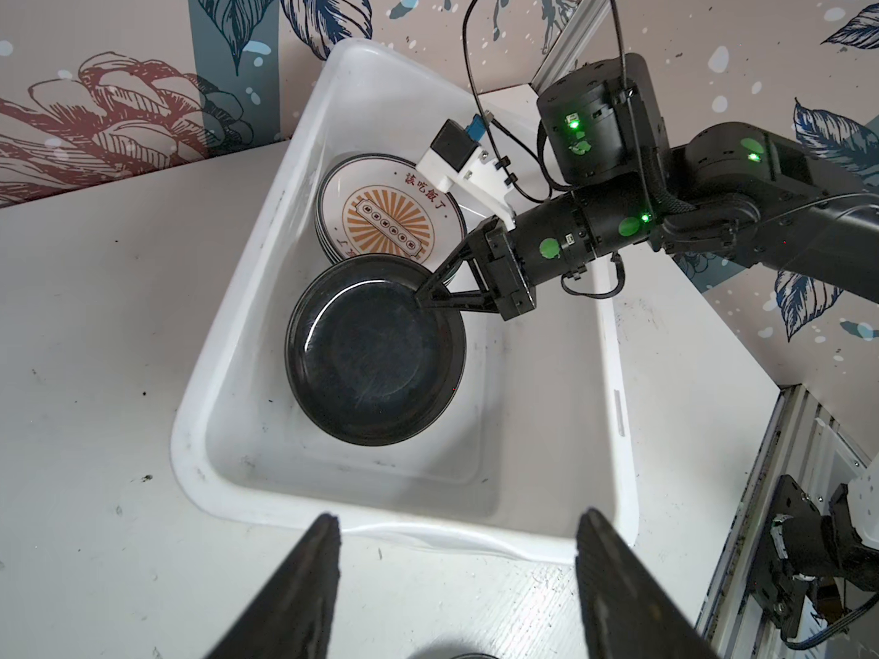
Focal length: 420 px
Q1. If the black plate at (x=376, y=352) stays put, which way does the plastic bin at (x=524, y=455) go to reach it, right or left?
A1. left

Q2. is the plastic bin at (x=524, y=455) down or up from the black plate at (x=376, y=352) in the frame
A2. down

